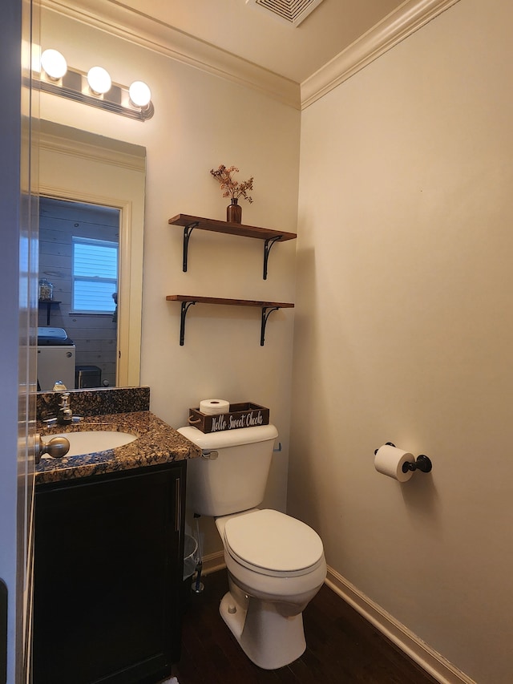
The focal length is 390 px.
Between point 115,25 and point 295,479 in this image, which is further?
point 295,479

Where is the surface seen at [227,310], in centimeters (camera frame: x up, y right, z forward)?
(16, -15, 201)

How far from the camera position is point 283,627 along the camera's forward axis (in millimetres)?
1518

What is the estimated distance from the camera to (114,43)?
5.30ft

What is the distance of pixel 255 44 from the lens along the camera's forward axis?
5.83 feet

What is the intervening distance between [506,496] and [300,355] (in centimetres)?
117

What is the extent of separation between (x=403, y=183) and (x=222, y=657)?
6.64 feet

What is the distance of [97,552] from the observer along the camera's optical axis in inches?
48.0

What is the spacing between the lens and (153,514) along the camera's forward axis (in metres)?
1.32

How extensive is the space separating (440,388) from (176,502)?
41.2 inches

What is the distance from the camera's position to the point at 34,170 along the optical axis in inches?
21.3

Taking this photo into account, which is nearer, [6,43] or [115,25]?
[6,43]

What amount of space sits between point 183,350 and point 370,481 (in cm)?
105

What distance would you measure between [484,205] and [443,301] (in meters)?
0.35

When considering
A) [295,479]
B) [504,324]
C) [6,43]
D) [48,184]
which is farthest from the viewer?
[295,479]

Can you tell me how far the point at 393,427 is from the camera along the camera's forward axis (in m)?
1.66

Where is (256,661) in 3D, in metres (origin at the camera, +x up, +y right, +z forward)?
(-1.22, 0.00, 1.49)

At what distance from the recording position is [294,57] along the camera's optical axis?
186cm

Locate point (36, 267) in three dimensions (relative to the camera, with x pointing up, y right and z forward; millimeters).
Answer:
(110, -326, 580)

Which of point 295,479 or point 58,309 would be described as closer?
point 58,309

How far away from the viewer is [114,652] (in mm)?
1277

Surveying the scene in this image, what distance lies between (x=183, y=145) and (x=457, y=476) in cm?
181

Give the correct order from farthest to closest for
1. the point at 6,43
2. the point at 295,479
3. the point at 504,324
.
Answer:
1. the point at 295,479
2. the point at 504,324
3. the point at 6,43
